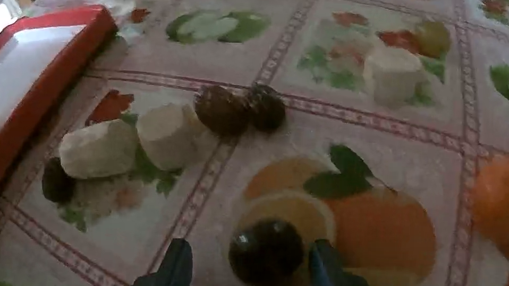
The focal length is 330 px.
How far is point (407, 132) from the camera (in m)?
0.15
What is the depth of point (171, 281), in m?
0.09
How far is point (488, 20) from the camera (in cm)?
18.7
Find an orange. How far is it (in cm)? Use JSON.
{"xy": [386, 230], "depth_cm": 12.4}
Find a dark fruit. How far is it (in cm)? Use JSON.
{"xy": [264, 253], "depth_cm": 11.0}
